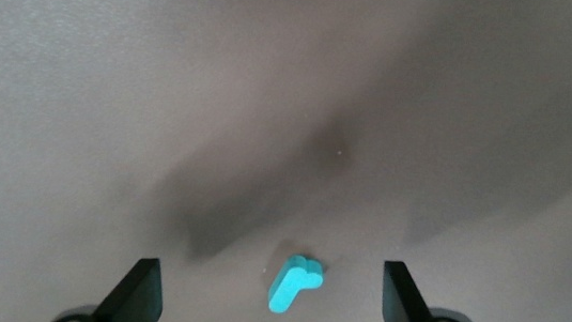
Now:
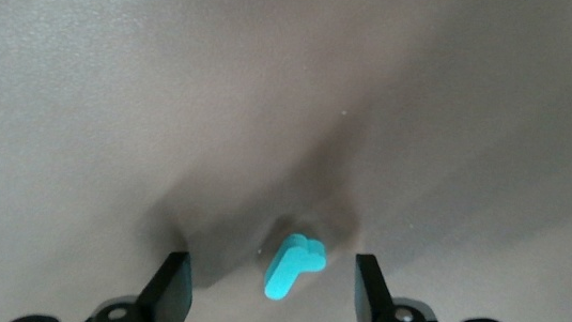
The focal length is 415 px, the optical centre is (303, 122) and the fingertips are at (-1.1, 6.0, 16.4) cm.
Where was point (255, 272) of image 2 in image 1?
[260, 287]
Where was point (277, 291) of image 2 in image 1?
[279, 305]
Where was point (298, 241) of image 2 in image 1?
[299, 262]
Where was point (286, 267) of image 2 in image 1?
[287, 285]
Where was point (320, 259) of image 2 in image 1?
[317, 277]
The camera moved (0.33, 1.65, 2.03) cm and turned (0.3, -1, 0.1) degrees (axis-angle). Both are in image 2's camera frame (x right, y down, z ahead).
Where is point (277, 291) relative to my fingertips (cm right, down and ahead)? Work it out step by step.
Match in image 1: (279, 305)
Lens distortion: small, but the parallax is too slight for a reliable depth
Estimated depth ≈ 15.3 cm
Right of the camera = (x - centre x) · depth / focal length = (277 - 303) · 15.3 / 415 = -1.0 cm
Down from the camera = (y - centre y) · depth / focal length = (291 - 122) · 15.3 / 415 = 6.2 cm
Offset = (right, down, depth) - fingertips = (-1.0, 6.2, 15.3) - (-1.1, 6.0, 16.4) = (0.1, 0.2, -1.1) cm
Between the fingers? yes
